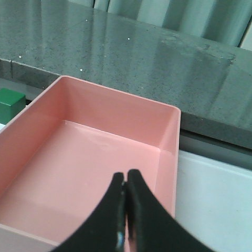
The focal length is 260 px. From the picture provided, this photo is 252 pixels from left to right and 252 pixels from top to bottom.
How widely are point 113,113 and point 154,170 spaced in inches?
5.45

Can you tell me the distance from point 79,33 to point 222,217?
1.981ft

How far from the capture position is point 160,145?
1.740 ft

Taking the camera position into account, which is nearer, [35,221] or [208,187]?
[35,221]

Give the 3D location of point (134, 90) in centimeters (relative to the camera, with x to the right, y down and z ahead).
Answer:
(1.7, -7.4, 53.1)

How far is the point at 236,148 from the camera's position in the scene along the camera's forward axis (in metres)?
0.530

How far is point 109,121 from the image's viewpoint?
529 mm

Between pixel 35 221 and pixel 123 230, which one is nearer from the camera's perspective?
pixel 123 230

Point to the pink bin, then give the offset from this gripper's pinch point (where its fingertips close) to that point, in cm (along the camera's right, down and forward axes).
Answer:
(90, 157), offset (-6.8, 2.9, 35.7)

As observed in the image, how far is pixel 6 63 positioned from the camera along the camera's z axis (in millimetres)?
523

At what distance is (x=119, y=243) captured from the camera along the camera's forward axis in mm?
65

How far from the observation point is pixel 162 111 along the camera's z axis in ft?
1.615

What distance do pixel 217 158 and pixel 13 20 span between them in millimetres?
647

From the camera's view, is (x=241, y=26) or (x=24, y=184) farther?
(x=241, y=26)

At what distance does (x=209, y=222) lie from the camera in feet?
1.366

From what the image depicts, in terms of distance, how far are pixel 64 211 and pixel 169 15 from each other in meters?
0.875

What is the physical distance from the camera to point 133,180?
0.336 feet

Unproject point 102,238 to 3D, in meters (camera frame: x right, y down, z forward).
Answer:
(-0.006, 0.029, 0.067)
